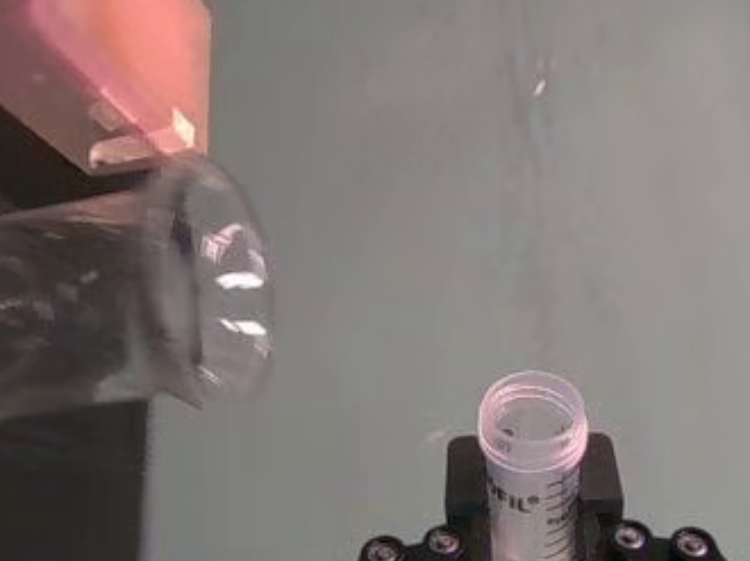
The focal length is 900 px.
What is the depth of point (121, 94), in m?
0.343
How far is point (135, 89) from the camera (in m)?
0.347
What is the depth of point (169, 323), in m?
0.134
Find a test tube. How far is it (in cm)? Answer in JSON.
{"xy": [532, 500], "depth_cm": 14.4}
